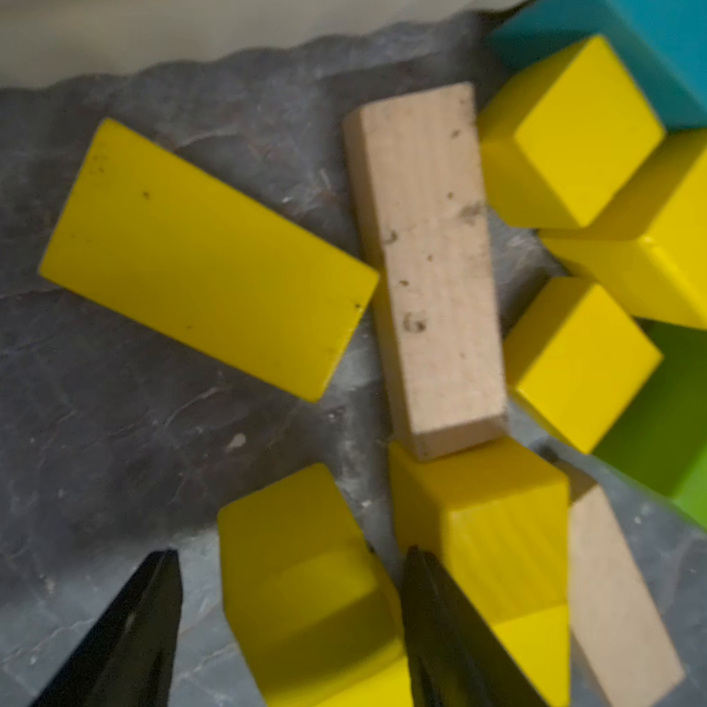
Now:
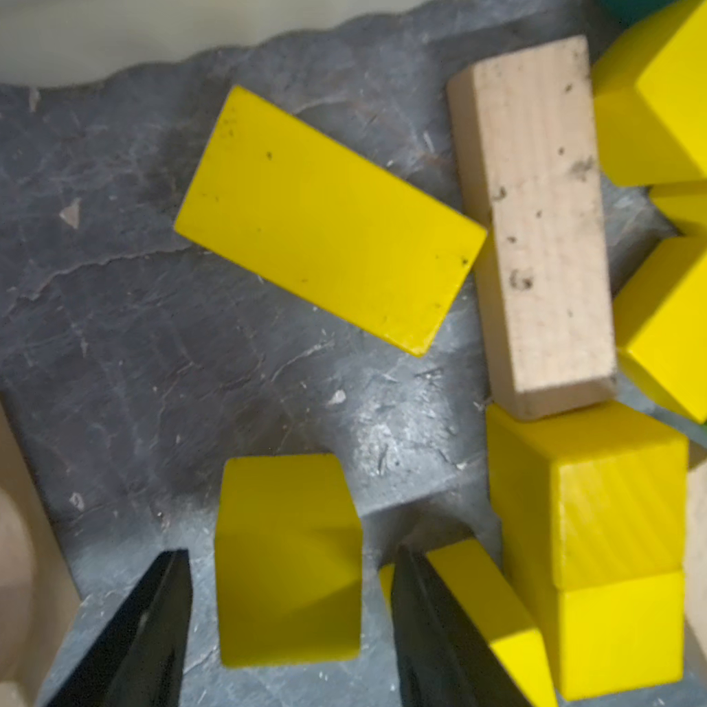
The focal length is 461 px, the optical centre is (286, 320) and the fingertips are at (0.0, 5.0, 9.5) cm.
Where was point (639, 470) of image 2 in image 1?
[523, 512]
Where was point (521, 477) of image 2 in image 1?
[419, 517]
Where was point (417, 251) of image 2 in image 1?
[309, 294]
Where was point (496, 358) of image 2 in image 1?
[395, 398]
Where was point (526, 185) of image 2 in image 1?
[417, 228]
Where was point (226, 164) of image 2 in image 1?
[96, 203]
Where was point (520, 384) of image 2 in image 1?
[416, 425]
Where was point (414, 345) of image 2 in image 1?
[308, 392]
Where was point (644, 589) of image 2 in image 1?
[531, 624]
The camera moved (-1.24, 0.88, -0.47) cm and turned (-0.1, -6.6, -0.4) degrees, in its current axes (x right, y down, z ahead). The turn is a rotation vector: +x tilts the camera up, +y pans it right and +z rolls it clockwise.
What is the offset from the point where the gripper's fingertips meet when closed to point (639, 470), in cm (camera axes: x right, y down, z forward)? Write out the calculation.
In image 1: (523, 512)
Lens distortion: small
Corrected for the turn = (523, 512) rotated by (0.1, 6.6, 0.4) degrees = (593, 526)
Parallax in y = 526 - 470 = 56 px
Pixels from centre = 526 - 320 = 206 px
Depth = (focal length * move down - pixels from centre * move ahead) / parallax = (461 * 0.88 - 206 * (-0.47)) / 56 = (405.68 - (-96.82)) / 56 = 502.5 / 56 = 9.0 cm
Right of the camera = (x - centre x) * depth / focal length = (639 - 286) * 9.0 / 461 = 6.9 cm
Down from the camera = (y - centre y) * depth / focal length = (470 - 320) * 9.0 / 461 = 2.9 cm
From the fingertips = (right, down, depth) - fingertips = (6.9, 2.9, 9.0) - (0.0, 5.0, 9.5) = (6.9, -2.1, -0.5) cm
Is that point where the fingertips would close? no
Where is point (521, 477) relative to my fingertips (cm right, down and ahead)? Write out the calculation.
In image 1: (419, 517)
Lens distortion: small
Corrected for the turn = (419, 517) rotated by (0.1, 6.6, 0.4) degrees = (477, 525)
Parallax in y = 525 - 477 = 48 px
Pixels from centre = 525 - 320 = 205 px
Depth = (focal length * move down - pixels from centre * move ahead) / parallax = (461 * 0.88 - 205 * (-0.47)) / 48 = (405.68 - (-96.35)) / 48 = 502.03 / 48 = 10.5 cm
Right of the camera ~ 5.4 cm
Down from the camera ~ 3.4 cm
From the fingertips = (right, down, depth) - fingertips = (5.4, 3.4, 10.5) - (0.0, 5.0, 9.5) = (5.4, -1.6, 1.0) cm
Is that point where the fingertips would close? no
